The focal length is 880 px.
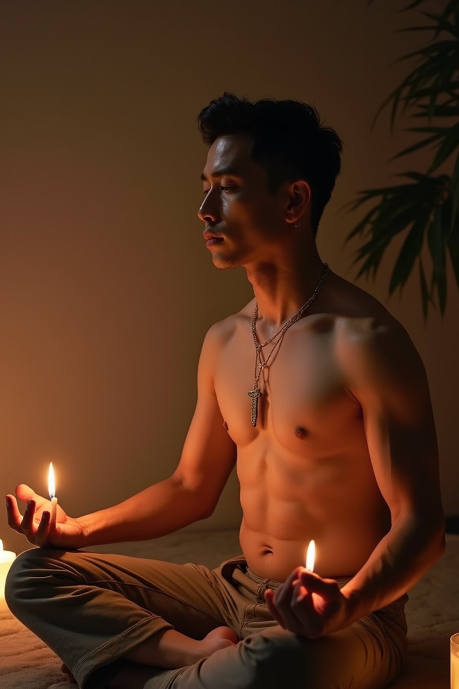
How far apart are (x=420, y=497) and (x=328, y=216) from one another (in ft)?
6.29

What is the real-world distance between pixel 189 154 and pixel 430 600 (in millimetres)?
1691

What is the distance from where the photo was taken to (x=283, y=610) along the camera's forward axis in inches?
53.1

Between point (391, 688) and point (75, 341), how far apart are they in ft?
5.57

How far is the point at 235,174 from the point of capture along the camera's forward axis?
1.76 metres

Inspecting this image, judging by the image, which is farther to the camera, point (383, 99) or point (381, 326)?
point (383, 99)

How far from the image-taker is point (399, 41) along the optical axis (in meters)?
3.32

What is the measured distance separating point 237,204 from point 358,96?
1.74m

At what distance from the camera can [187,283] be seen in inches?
124

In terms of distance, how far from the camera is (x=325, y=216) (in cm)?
330

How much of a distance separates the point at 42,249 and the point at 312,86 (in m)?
1.16

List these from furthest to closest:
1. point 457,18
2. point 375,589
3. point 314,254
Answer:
point 457,18
point 314,254
point 375,589

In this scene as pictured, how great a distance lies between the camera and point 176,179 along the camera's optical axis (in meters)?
3.10

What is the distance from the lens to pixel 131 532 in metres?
1.95

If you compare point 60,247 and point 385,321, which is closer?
point 385,321

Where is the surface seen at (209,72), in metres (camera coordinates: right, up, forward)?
(-0.07, 0.96, 3.10)

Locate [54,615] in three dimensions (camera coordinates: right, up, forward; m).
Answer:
(-0.33, -0.52, 1.68)

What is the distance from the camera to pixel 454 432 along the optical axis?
349 cm

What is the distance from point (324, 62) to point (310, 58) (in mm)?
55

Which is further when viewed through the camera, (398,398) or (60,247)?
(60,247)

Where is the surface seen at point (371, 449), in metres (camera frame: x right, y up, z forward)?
(0.26, -0.19, 1.61)

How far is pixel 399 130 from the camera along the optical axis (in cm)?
334

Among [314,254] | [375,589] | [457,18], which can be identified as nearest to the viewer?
[375,589]
